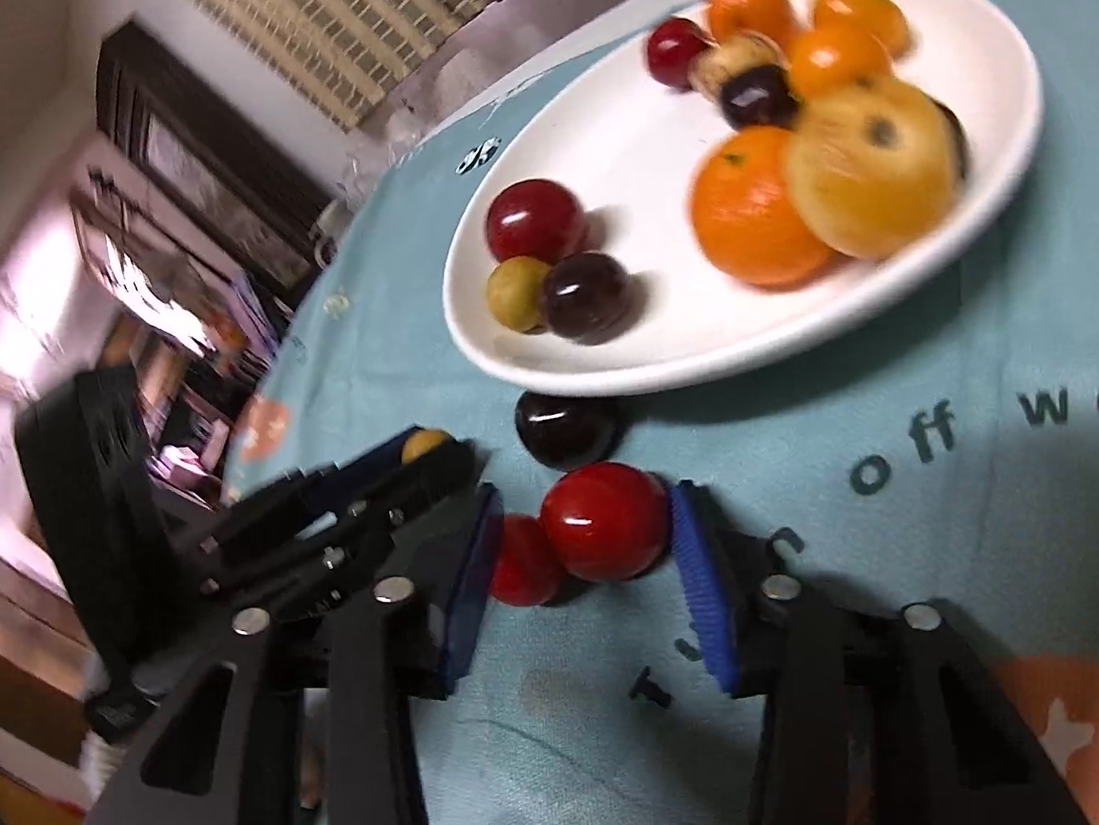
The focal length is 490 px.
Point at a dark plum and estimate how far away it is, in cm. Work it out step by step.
Location: (567, 430)
Edge pixels: (514, 428), (619, 438)
Size in the image = sqrt((619 - 514)**2 + (438 - 428)**2) = 105 px
True size ~ 3.3 cm
Depth = focal length * true size / size in the image = 490 * 3.3 / 105 = 15.4 cm
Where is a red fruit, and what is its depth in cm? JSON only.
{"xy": [604, 522], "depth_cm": 10.9}
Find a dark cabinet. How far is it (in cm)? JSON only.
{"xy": [196, 171], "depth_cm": 115.3}
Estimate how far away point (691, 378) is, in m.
0.097
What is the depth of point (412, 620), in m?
0.070
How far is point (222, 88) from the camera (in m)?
1.070
